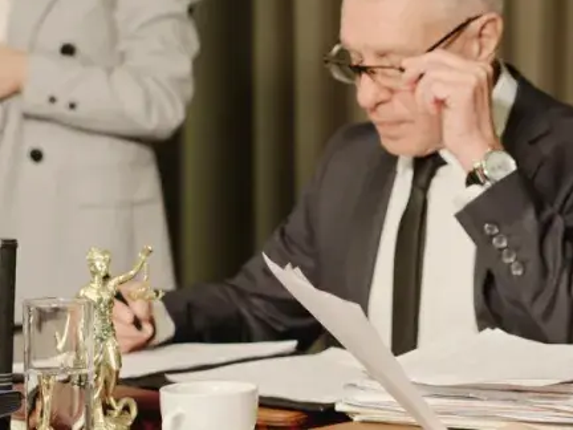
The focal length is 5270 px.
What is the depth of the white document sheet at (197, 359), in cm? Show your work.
Endpoints: (121, 366), (297, 341)
True size ≈ 15.3 cm
Size in the image = sqrt((297 - 121)^2 + (366 - 341)^2) = 178 px
Distance from the camera = focal length * true size / size in the image = 5270 * 15.3 / 178 = 453.0 cm
